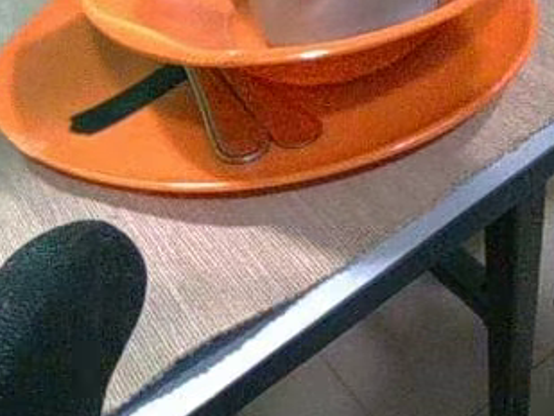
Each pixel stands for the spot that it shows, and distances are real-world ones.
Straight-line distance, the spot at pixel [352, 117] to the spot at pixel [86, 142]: 101 mm.
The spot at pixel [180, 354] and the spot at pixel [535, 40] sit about 178 mm from each other.
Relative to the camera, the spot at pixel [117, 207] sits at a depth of 268 mm.
